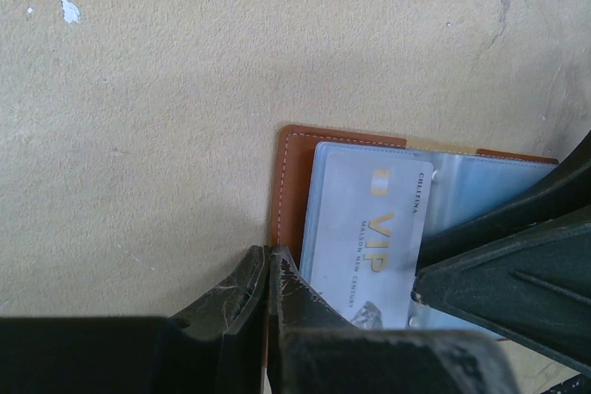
Query: What direction should the gripper shift laterally to get farther from the brown wallet at [300, 138]?
Result: Left
Query: Does going left move the gripper away from the credit card at [371, 182]?
Result: Yes
